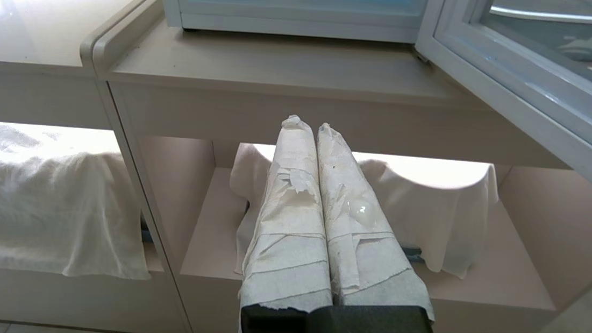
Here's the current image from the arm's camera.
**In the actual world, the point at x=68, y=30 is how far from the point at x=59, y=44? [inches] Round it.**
2 in

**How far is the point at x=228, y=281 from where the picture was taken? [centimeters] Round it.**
79 cm

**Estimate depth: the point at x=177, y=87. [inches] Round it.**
17 in

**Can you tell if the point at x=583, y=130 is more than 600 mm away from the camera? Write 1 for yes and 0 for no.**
0

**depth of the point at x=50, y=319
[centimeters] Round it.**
100 cm

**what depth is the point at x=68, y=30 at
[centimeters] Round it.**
50 cm

